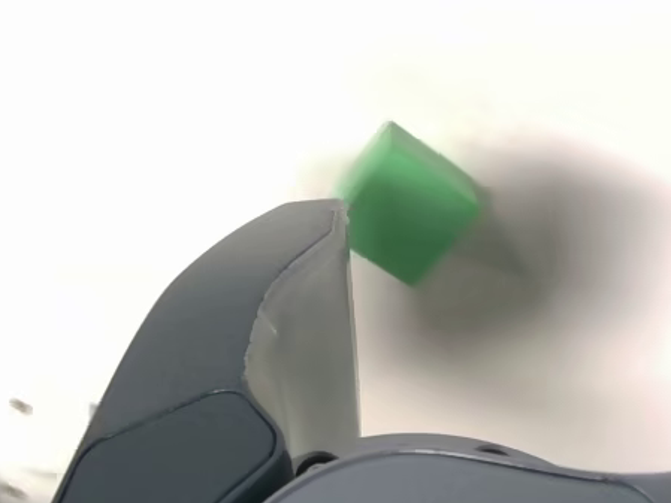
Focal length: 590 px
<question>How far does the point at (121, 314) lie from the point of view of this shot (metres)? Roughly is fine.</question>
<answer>0.28 meters</answer>
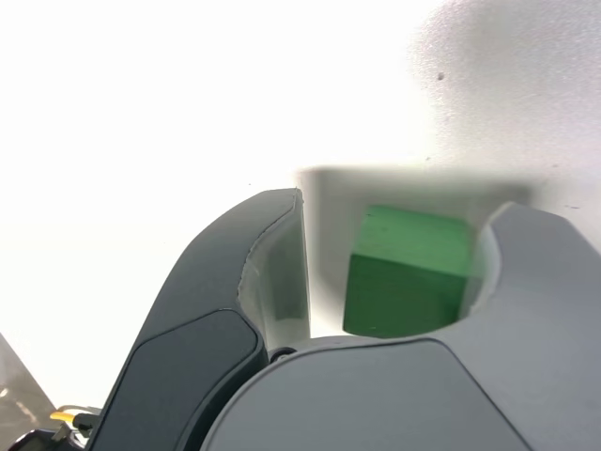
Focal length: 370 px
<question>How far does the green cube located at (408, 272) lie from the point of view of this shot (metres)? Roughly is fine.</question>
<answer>0.11 meters</answer>
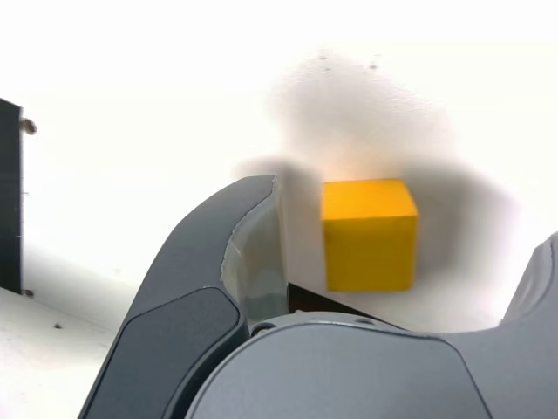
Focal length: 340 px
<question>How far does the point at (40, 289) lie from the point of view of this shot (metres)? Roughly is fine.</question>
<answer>0.25 meters</answer>
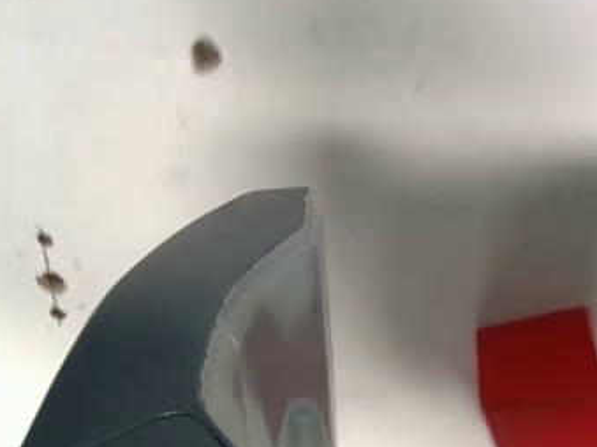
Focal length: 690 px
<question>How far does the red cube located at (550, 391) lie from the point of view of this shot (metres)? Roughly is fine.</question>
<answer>0.21 meters</answer>
